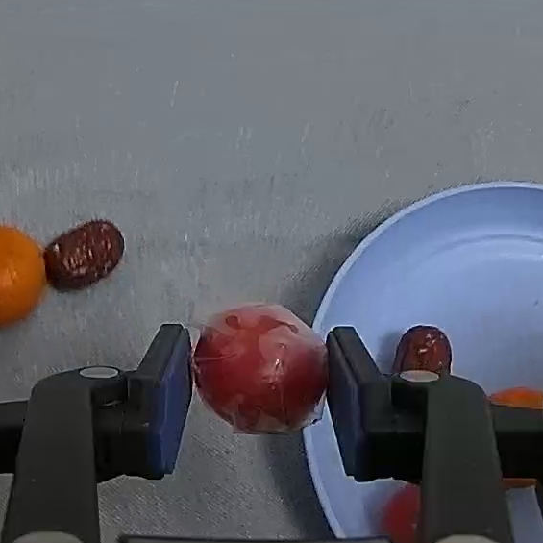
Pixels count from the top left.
(1) Seen from the camera, does the dark red date appear closer or farther than the small red fruit near (260, 369)?
Solution: Farther.
(2) In this photo, with respect to the blue plate near (525, 259), does the small red fruit near (260, 369) appear left or right?
Solution: Left.
(3) Would the dark red date be narrow enough to fit between fingers spread 3.5 cm apart?
Solution: Yes.
(4) So in this shot, is the small red fruit near (260, 369) right or left of the dark red date?
Solution: Right.
(5) to bring the blue plate near (525, 259) to the small red fruit near (260, 369), closer to camera or farther from camera?
Solution: Closer.
